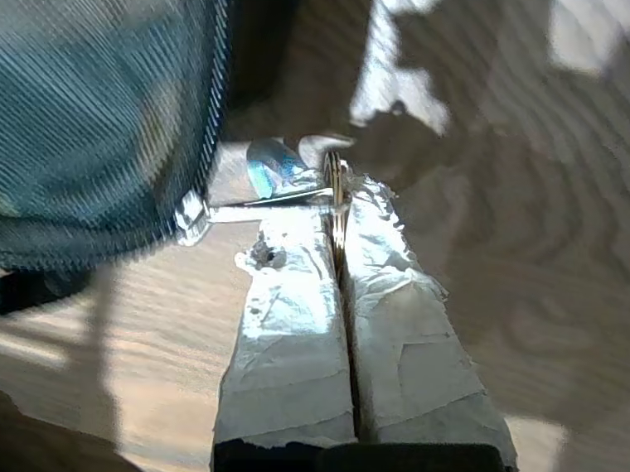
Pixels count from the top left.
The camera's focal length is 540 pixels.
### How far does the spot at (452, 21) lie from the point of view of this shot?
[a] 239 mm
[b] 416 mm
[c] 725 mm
a

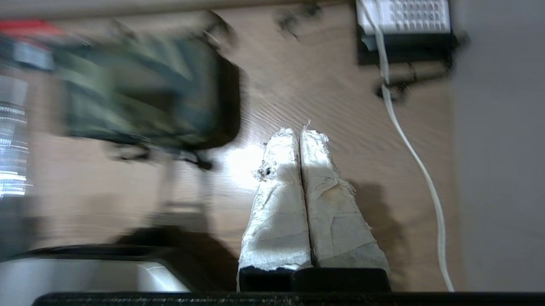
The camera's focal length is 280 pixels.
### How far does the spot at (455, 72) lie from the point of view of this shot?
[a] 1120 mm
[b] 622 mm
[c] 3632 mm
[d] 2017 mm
b

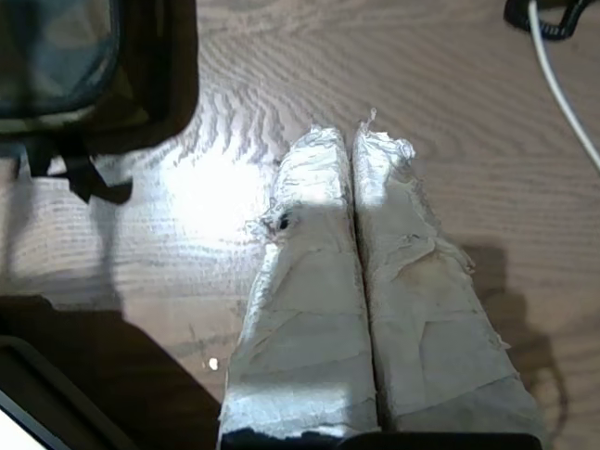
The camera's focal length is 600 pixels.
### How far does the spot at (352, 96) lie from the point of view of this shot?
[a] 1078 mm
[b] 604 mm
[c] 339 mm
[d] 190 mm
b

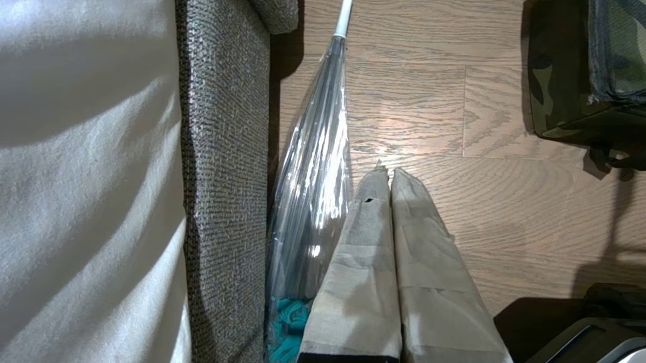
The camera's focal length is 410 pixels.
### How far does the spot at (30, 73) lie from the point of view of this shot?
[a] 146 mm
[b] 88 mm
a

